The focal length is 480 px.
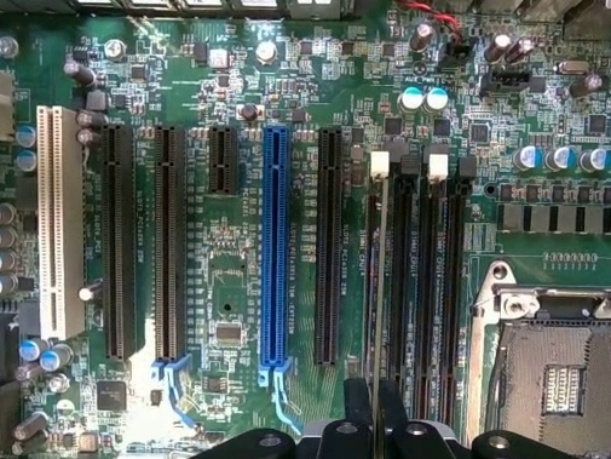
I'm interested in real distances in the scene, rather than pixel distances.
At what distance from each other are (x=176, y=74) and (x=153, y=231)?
0.06 m

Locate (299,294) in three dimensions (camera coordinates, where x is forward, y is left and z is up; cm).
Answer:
(19.0, 0.2, -2.6)

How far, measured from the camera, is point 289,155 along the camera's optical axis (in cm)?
18.5

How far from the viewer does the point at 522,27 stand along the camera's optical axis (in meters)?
0.18

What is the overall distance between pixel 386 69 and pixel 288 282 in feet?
0.30

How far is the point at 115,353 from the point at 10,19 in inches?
5.31

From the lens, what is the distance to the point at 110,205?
0.18 m

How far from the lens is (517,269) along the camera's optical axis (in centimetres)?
18.2

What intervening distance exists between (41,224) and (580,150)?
20.5 centimetres

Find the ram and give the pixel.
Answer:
(379, 281)

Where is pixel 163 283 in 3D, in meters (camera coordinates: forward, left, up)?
(0.187, 0.055, -0.021)

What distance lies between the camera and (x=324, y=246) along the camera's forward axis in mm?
181

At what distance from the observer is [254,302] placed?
0.19m

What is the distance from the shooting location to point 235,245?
190 mm

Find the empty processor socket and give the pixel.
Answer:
(568, 379)

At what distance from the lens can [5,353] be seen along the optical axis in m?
0.19
